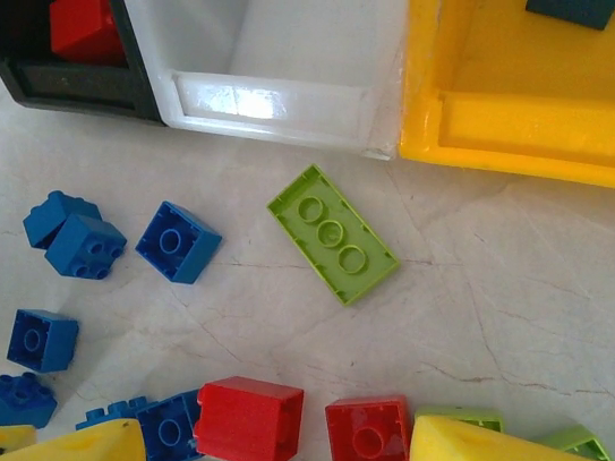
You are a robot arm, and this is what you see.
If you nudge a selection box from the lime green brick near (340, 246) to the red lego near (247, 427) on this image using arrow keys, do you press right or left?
left
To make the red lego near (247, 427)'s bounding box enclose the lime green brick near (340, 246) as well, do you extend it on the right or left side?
right
